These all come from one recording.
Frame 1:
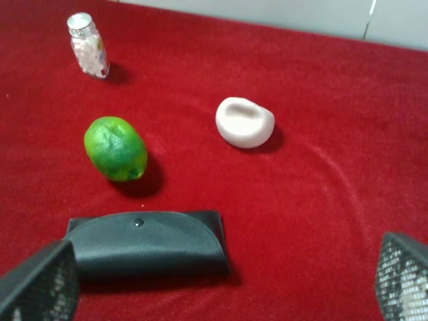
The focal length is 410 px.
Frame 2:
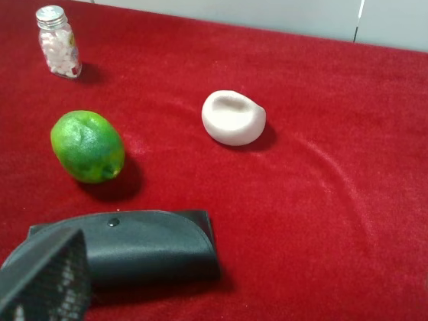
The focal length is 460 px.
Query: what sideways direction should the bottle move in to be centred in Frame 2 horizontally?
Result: Right.
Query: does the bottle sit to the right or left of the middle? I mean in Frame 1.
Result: Left.
